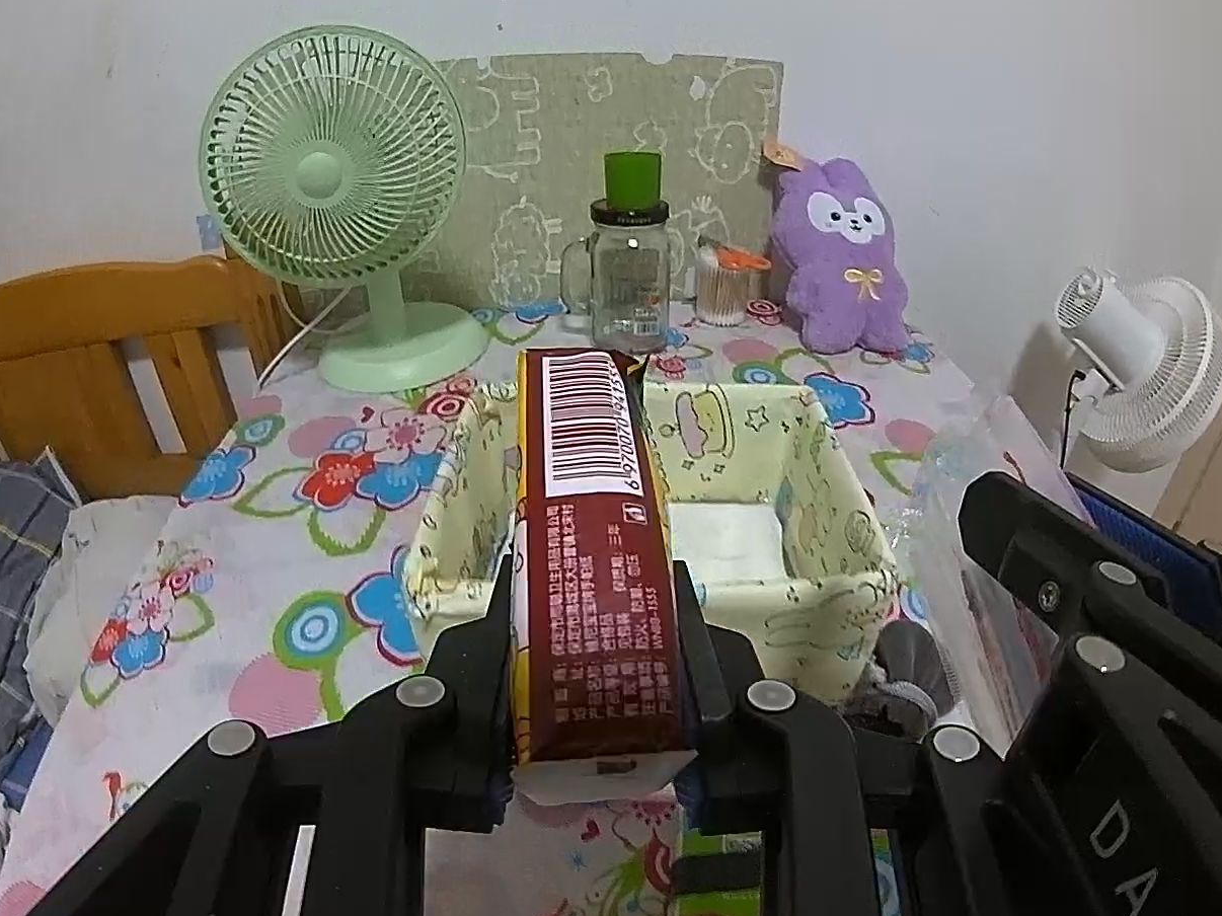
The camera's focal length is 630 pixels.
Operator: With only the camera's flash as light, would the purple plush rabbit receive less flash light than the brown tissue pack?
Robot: yes
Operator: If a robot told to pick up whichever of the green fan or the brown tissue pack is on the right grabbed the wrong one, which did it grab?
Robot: the green fan
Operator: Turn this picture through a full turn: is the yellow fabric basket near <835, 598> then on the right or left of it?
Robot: right
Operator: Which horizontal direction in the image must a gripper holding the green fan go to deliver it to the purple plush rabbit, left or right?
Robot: right
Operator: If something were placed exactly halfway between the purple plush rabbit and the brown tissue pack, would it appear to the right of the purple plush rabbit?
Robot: no
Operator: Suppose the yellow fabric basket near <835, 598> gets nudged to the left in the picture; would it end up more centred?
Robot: yes
